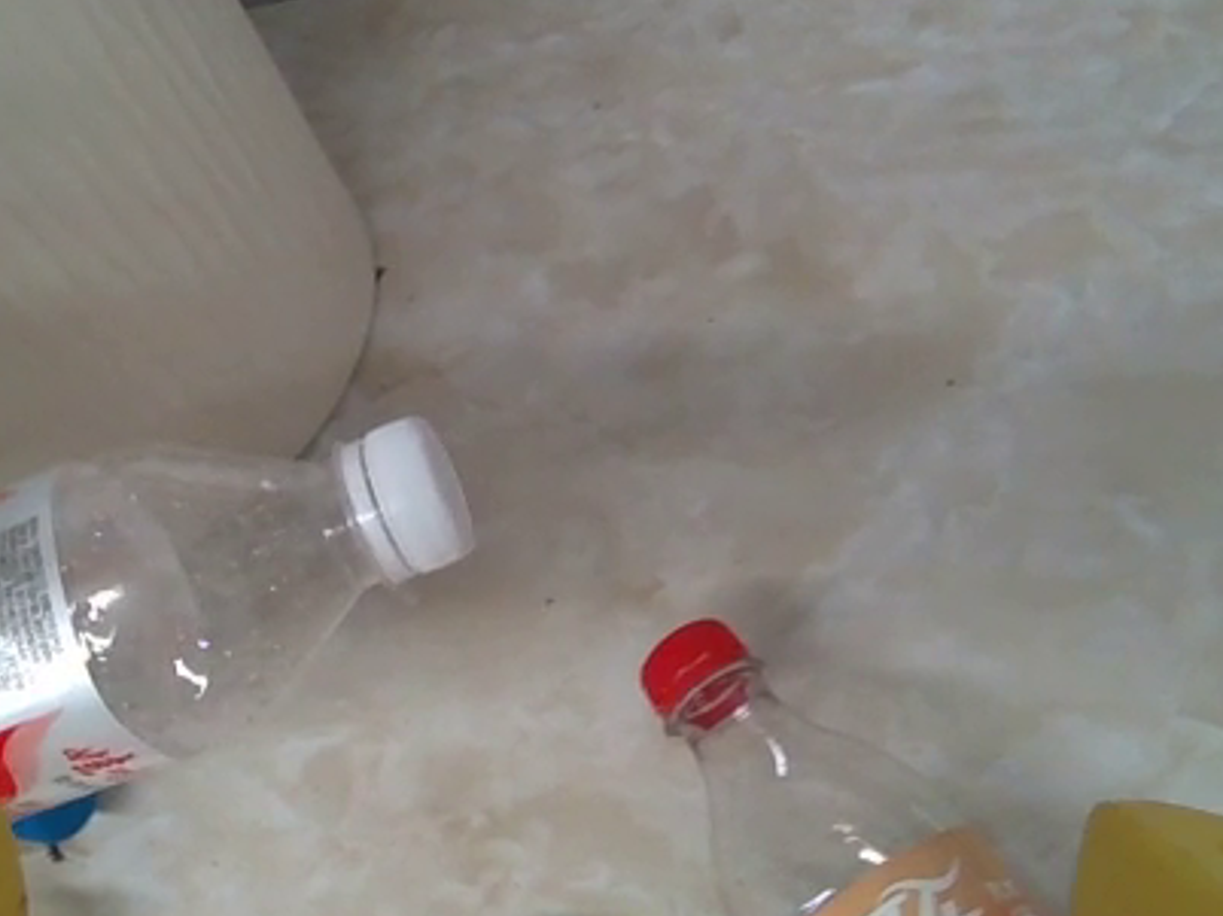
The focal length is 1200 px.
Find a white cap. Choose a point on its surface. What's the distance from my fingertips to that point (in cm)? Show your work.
Where the fingertips would meet: pixel (550, 860), depth ≈ 9.3 cm
White cap: pixel (403, 488), depth ≈ 23.8 cm
Forward = object depth - fingertip depth = 23.8 - 9.3 = 14.5 cm
Right of the fingertips ≈ -2.8 cm
Down from the fingertips ≈ -1.9 cm
Total distance = √(forward² + right² + down²) = √(14.5² + (-2.8)² + (-1.9)²) = 14.9 cm
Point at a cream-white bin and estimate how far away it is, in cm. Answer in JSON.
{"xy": [65, 235], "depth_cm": 33.8}
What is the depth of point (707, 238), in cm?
45.0
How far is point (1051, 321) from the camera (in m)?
0.38
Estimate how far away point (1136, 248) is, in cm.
38.6
